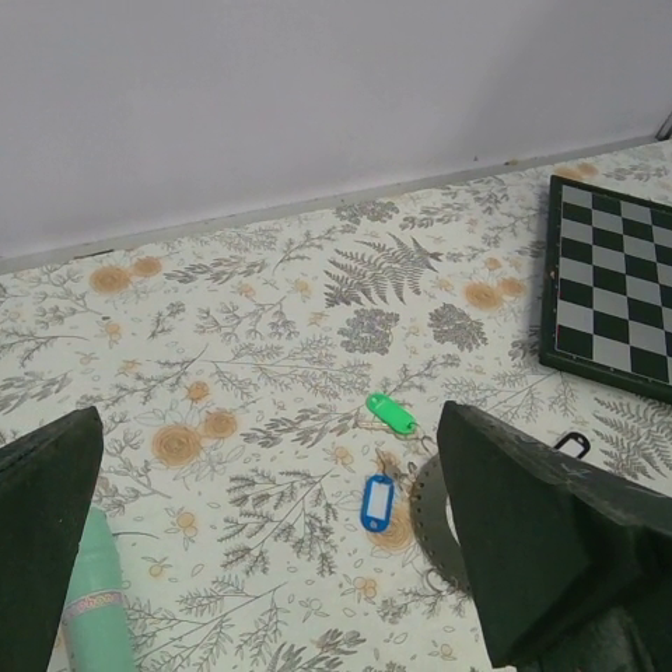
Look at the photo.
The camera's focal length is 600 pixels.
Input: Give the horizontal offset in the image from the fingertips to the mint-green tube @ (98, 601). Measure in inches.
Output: 4.4 inches to the left
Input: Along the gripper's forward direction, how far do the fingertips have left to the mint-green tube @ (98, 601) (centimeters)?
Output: 3.6 centimeters
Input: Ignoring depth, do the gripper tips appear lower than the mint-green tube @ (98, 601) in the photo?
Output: no
